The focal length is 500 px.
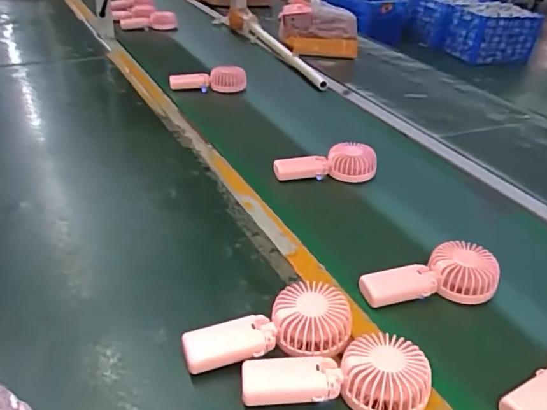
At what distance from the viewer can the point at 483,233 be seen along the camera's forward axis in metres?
0.787

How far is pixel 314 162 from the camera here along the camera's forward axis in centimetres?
86.9

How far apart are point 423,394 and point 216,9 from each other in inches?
60.67

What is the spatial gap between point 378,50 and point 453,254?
3.441 ft

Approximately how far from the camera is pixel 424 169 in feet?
3.085

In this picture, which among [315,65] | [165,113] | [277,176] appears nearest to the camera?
[277,176]

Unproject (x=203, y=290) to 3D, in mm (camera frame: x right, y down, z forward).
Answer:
(-87, 106, 614)

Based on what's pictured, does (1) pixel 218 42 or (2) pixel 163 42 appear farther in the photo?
(1) pixel 218 42

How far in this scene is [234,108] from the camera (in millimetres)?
1125

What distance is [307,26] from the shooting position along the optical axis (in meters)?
1.400

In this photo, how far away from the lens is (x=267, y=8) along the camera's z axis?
6.059 feet

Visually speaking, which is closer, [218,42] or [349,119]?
[349,119]

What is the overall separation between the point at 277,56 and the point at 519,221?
0.849 meters

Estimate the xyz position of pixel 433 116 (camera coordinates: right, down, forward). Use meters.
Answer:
(0.372, -0.207, 1.155)

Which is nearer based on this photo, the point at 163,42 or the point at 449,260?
the point at 449,260

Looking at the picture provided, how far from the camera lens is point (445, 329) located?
0.613m

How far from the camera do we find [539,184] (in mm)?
957

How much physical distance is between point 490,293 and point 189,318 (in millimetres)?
380

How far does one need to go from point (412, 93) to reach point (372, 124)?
23.6cm

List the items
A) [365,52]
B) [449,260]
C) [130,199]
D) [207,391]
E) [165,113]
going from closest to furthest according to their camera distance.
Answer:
[207,391] < [449,260] < [130,199] < [165,113] < [365,52]

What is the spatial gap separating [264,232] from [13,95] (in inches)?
26.65

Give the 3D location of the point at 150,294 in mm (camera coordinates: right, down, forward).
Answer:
(-150, 109, 607)

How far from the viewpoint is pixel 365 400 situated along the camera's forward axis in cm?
47.5
